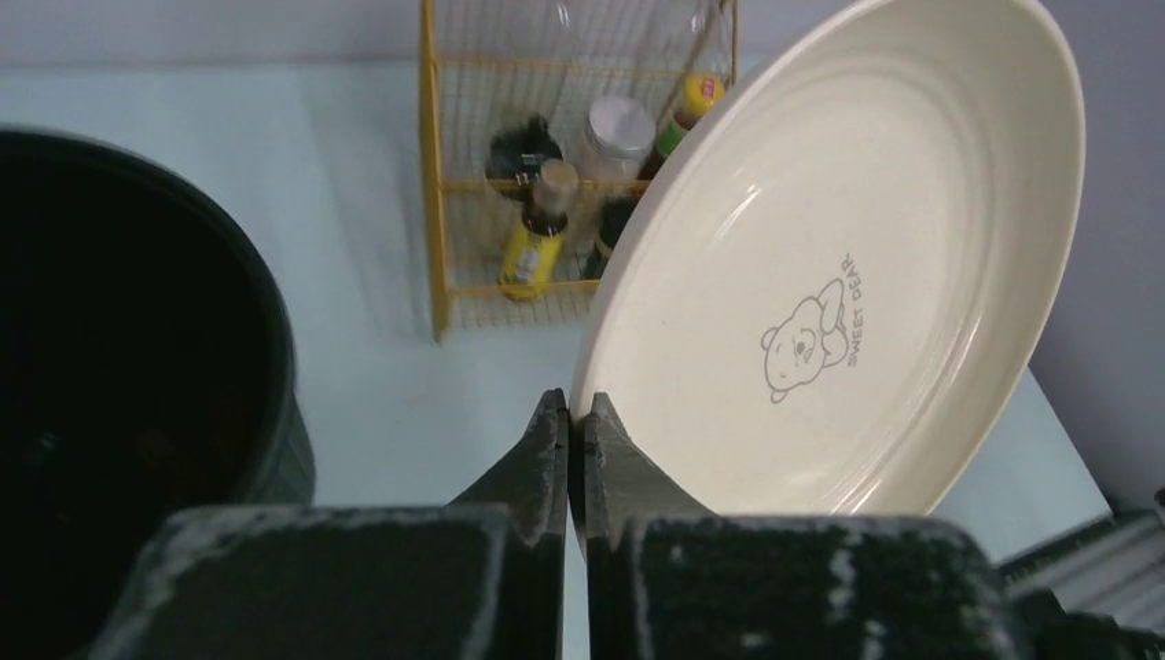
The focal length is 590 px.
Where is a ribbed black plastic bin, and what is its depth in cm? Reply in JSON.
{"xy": [151, 425], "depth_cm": 44.3}
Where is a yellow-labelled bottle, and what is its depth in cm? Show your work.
Pixel: (536, 239)
Edges: (520, 223), (562, 238)
Apparent span = √((562 - 520)² + (238 - 223)²) = 45 px
True span ≈ 3.5 cm
Distance from the camera = focal length · true span / apparent span = 590 · 3.5 / 45 = 45.9 cm
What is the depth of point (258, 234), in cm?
54.5
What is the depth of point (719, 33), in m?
0.483
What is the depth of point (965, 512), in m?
0.630
